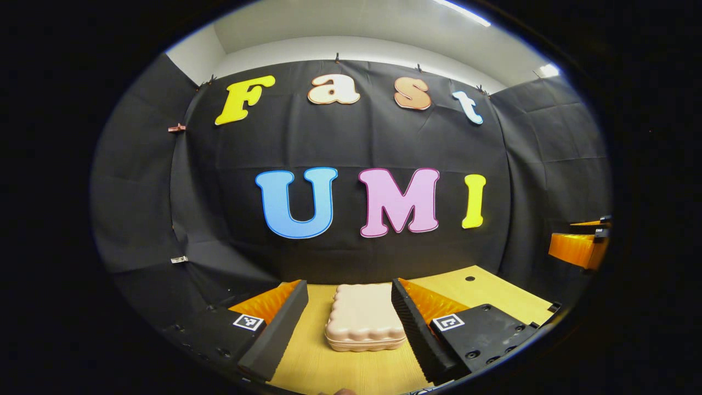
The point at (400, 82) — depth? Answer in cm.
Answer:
70.2 cm
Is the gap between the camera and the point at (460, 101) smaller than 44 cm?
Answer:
no
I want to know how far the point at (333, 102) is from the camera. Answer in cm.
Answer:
67.2 cm
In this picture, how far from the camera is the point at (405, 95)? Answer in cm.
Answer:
70.8 cm
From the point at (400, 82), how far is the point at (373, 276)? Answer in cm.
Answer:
110.7 cm
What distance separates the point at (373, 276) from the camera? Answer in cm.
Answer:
76.0 cm
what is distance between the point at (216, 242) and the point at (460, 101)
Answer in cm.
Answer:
156.3 cm
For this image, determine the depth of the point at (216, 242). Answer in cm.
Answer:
62.7 cm
